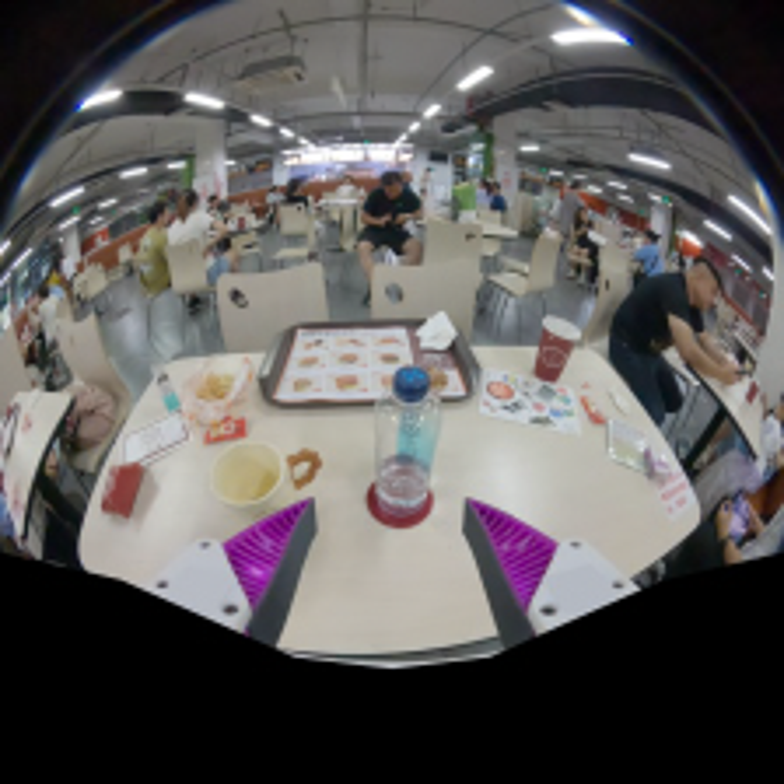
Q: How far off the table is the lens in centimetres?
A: The camera is at 37.5 centimetres.
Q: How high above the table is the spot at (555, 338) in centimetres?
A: It's 10.8 centimetres up.
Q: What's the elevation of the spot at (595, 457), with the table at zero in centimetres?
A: Its height is 0.0 centimetres.
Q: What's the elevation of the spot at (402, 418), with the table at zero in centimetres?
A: Its height is 18.2 centimetres.
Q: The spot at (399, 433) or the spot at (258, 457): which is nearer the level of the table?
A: It's the spot at (258, 457).
